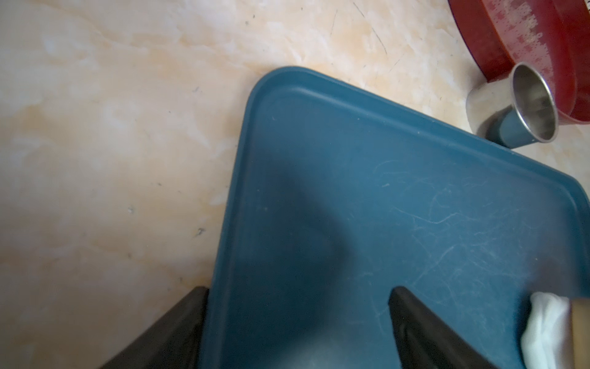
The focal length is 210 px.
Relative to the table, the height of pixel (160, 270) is 0 inches.
